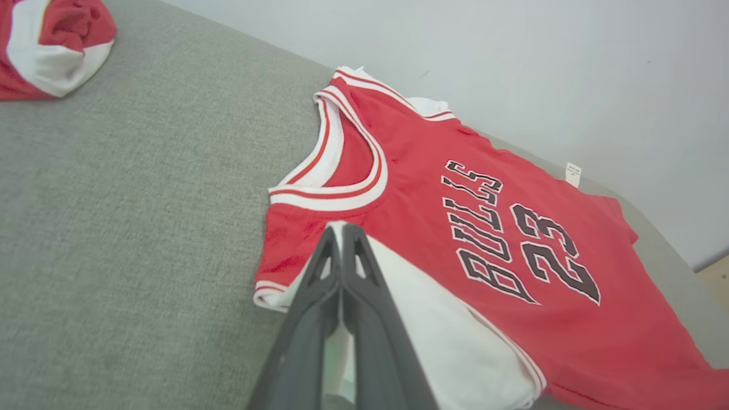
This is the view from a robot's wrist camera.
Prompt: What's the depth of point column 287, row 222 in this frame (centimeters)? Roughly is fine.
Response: 20

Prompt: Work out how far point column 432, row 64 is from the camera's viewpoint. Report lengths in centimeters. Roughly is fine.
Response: 61

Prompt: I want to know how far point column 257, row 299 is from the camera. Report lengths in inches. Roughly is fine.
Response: 6

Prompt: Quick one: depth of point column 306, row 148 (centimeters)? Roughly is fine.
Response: 26

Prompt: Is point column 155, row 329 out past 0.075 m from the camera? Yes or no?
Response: Yes

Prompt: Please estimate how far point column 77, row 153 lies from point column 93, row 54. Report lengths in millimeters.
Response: 93

